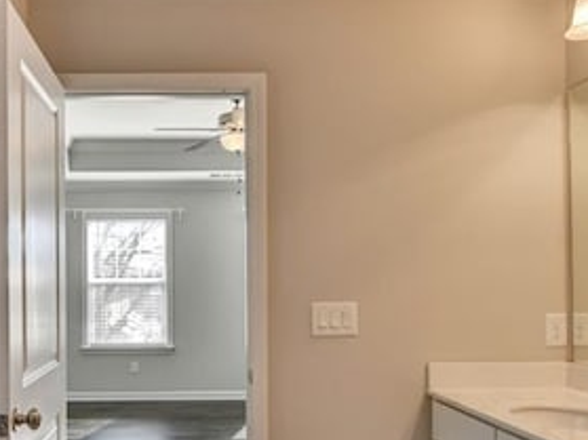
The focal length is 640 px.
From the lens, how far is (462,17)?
2745mm

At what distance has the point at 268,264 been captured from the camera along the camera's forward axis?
8.19 ft

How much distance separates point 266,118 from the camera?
8.40 ft

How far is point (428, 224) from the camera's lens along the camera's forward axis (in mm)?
2627

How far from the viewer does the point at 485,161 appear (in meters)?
2.68

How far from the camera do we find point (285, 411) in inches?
96.6

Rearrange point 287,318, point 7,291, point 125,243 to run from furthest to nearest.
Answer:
point 125,243 > point 287,318 > point 7,291

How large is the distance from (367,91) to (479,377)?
121 cm

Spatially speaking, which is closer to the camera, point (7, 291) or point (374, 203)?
point (7, 291)

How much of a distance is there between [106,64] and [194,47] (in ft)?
1.15

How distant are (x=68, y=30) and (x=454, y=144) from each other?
157 centimetres

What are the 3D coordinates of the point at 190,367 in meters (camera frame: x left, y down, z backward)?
(1.19, 1.70, -7.04)

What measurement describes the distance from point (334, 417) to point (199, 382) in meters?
4.84

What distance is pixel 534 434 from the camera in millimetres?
1794

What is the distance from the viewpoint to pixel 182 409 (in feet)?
21.2

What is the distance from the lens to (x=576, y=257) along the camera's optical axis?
2.66m

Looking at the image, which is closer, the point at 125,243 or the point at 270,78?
the point at 270,78

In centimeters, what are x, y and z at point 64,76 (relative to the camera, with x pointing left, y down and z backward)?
(89, -54, -243)

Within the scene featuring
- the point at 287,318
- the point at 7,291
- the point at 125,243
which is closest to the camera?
the point at 7,291

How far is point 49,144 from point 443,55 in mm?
1568

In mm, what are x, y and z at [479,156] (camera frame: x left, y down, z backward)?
(-709, -230, -2682)

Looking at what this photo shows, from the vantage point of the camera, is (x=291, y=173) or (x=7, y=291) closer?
(x=7, y=291)

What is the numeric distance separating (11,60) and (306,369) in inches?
60.2
